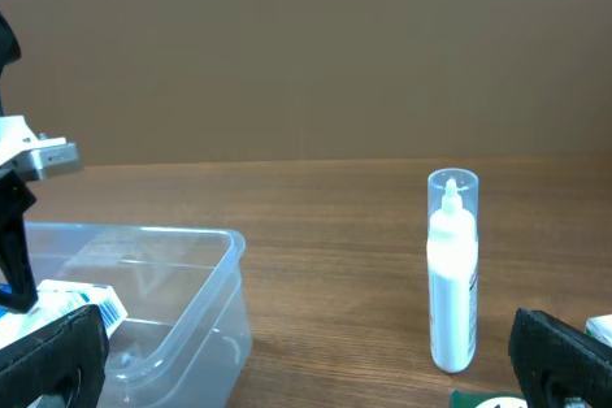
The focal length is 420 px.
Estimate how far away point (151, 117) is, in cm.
71.0
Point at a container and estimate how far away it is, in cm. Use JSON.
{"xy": [181, 342], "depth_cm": 22.2}
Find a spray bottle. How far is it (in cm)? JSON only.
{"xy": [451, 182], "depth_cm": 24.9}
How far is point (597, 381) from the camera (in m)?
0.069
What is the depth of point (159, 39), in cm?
64.0
